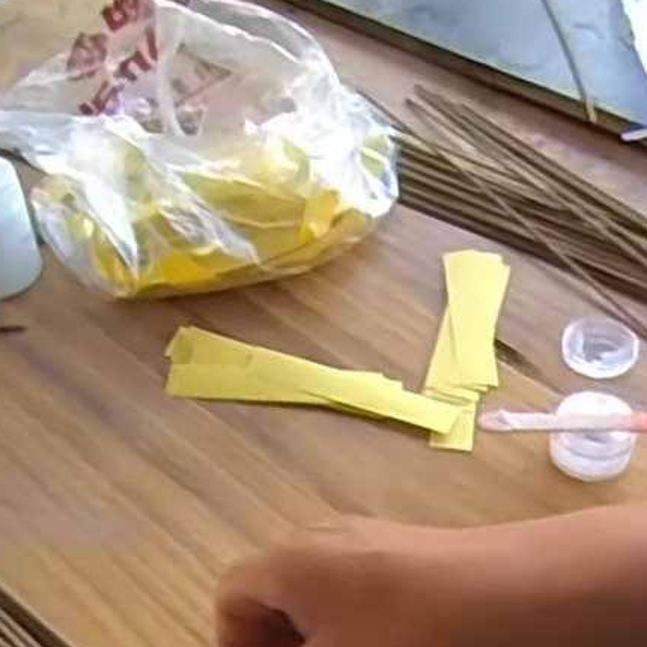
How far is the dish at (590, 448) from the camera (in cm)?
46.3
